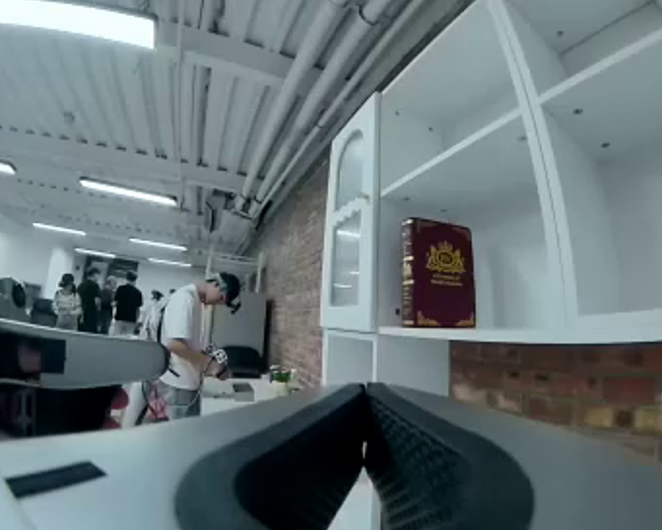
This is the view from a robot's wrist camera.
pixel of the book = [437, 274]
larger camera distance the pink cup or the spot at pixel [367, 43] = not visible
